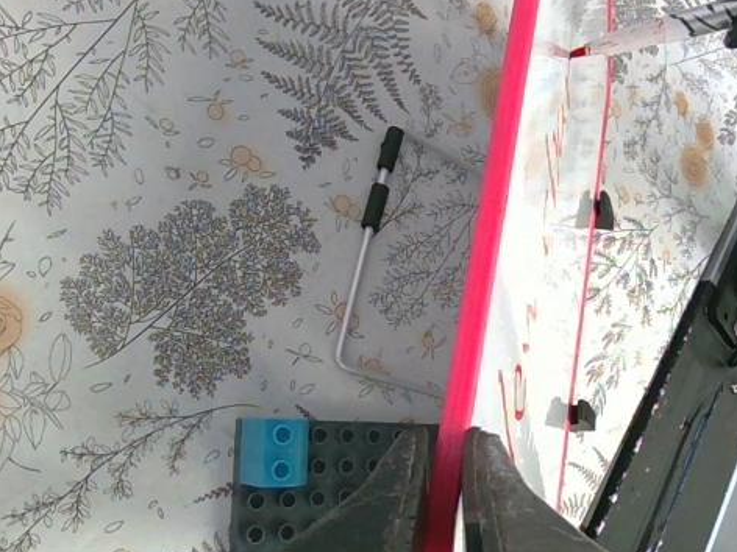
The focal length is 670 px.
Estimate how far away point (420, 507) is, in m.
0.12
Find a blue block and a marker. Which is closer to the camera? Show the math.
Blue block: at (272, 438), depth ≈ 31.6 cm
Marker: at (700, 21), depth ≈ 23.9 cm
Comparison: 23.9 < 31.6
Closer: marker
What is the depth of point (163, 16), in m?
0.32
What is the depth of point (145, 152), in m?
0.32
